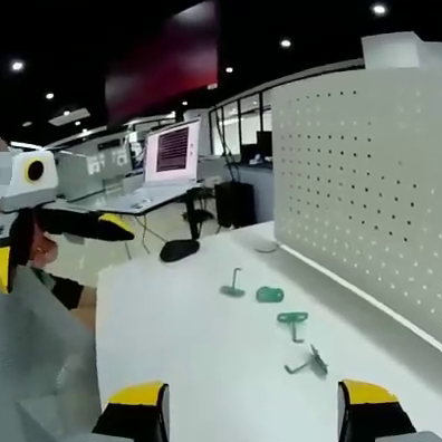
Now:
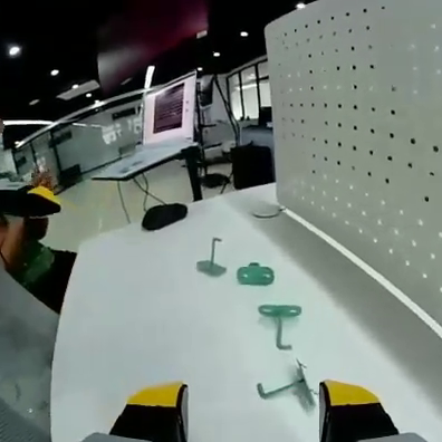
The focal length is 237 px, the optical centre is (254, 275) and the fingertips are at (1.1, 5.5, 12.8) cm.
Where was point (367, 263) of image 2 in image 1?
[358, 287]
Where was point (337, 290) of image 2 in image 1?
[333, 304]
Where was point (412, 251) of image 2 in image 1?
[397, 278]
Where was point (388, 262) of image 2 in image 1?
[380, 289]
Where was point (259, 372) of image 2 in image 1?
[283, 357]
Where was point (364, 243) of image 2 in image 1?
[358, 274]
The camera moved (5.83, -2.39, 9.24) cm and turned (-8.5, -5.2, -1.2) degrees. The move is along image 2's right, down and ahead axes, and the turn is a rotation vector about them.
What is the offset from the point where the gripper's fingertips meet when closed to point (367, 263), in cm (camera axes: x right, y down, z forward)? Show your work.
Match in image 1: (358, 287)
Lens distortion: too large to triangulate
Depth ≈ 28.8 cm
Right of the camera ≈ 15.1 cm
Down from the camera ≈ -1.5 cm
From the fingertips = (right, down, depth) - fingertips = (15.1, -1.5, 28.8) - (1.1, 5.5, 12.8) = (14.0, -7.0, 16.0) cm
Between the fingers? no
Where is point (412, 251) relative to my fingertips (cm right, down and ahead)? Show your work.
Match in image 1: (397, 278)
Lens distortion: too large to triangulate
Depth ≈ 21.2 cm
Right of the camera ≈ 17.0 cm
Down from the camera ≈ -2.5 cm
From the fingertips = (right, down, depth) - fingertips = (17.0, -2.5, 21.2) - (1.1, 5.5, 12.8) = (15.9, -8.0, 8.4) cm
Between the fingers? no
